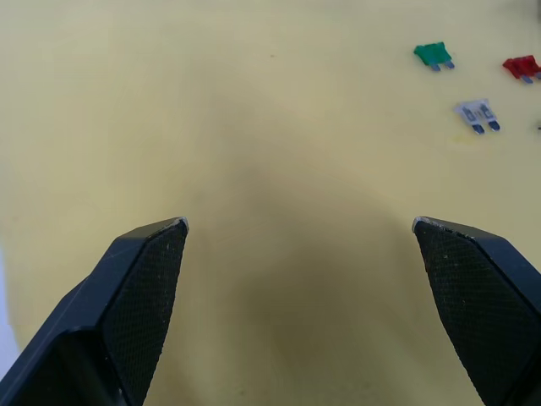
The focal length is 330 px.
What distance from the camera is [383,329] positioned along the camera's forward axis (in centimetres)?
9.0

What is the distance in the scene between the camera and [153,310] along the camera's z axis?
0.07m

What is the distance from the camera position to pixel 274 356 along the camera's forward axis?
9.2 centimetres

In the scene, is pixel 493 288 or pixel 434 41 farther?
pixel 434 41

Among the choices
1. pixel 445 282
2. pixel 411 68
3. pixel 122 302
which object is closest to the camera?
pixel 122 302

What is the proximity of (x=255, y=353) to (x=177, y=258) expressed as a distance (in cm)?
3.4

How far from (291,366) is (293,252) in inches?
1.36

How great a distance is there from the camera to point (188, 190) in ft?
0.41

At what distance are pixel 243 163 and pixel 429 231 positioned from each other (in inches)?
2.85

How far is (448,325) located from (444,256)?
1.7cm

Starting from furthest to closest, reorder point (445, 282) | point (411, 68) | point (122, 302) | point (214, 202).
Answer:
point (411, 68) → point (214, 202) → point (445, 282) → point (122, 302)

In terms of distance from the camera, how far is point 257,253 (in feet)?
0.36

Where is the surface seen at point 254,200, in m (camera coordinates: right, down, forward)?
(-0.006, -0.001, 0.124)

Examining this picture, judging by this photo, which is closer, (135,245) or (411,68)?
(135,245)

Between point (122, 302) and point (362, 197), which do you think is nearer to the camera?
point (122, 302)

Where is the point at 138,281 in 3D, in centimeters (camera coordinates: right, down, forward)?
(-2.7, 1.6, 6.7)

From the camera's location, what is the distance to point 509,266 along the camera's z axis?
6.5 centimetres

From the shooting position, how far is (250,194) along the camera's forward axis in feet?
0.41

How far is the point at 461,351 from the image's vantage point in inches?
3.00

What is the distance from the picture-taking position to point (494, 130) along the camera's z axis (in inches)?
6.34

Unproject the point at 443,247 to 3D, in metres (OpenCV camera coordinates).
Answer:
(0.045, 0.012, 0.087)

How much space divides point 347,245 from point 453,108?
0.351 feet
